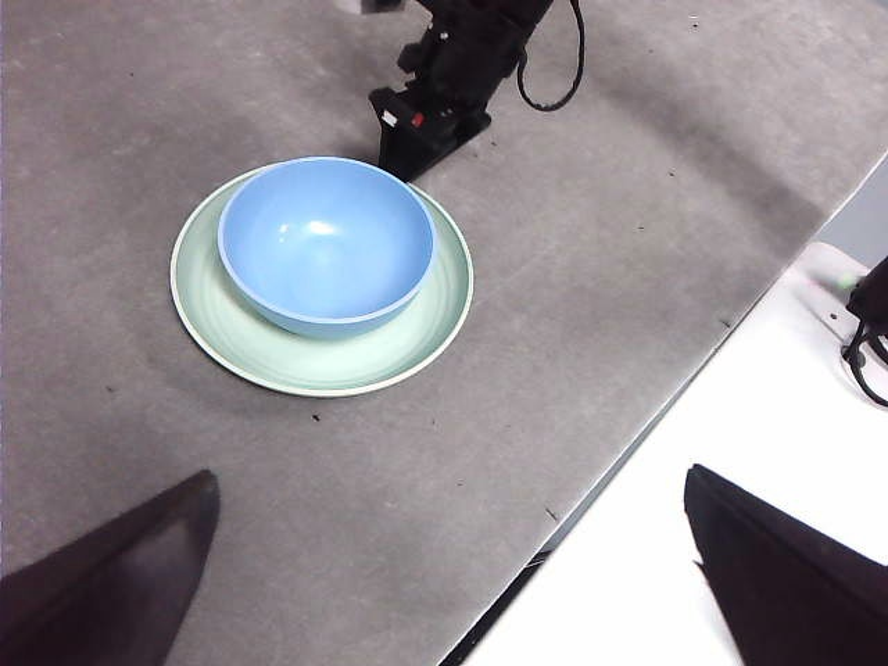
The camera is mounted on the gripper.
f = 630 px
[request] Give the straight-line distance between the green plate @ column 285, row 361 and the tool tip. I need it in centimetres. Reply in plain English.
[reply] Measured from the fingertips, the green plate @ column 285, row 361 is 30.4 centimetres away.
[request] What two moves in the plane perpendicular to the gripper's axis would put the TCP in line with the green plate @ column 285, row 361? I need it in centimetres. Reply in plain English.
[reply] Aligning the claw with the green plate @ column 285, row 361 in the gripper frame takes 11.0 centimetres to the left and 8.8 centimetres down.
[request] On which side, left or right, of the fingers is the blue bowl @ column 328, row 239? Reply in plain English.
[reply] For alignment with the blue bowl @ column 328, row 239, the direction of travel is left.
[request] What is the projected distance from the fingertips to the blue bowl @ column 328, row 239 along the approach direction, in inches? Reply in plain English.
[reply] The forward offset of the blue bowl @ column 328, row 239 from the gripper's fingertips along the gripper's axis is 13.7 inches.
